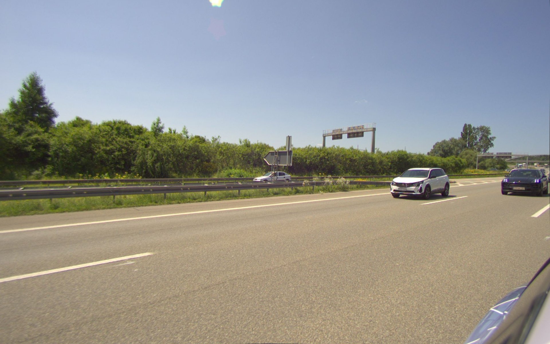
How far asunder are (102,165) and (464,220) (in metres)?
30.7

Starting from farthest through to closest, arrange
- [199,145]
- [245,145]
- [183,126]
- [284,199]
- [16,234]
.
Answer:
[245,145] → [183,126] → [199,145] → [284,199] → [16,234]

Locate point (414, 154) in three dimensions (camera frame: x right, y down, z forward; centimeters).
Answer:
(2699, -250, 5365)

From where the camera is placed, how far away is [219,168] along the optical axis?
36013 mm

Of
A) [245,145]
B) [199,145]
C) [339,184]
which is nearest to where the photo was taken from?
[339,184]

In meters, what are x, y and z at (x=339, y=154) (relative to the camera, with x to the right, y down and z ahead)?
(11.01, -2.29, 45.97)

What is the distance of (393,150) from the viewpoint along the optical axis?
5218 cm

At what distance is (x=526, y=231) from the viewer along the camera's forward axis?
6.92m

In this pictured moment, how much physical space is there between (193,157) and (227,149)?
4.30 meters

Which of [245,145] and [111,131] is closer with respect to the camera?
[111,131]

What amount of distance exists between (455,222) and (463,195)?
34.3 feet

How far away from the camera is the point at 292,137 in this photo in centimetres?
1813

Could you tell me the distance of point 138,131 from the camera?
32.7 m

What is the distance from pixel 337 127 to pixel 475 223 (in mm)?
65242

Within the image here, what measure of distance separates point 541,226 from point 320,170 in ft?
116

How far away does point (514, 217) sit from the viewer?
8.90 m

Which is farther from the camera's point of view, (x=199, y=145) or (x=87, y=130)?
(x=199, y=145)

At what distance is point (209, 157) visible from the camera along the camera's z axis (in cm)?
3602

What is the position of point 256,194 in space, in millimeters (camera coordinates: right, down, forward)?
(-797, 1338, 15416)

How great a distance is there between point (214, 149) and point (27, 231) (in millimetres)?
29330

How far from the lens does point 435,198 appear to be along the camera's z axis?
1500cm

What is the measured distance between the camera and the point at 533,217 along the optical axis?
29.2ft

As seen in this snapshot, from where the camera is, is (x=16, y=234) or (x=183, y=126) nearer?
(x=16, y=234)
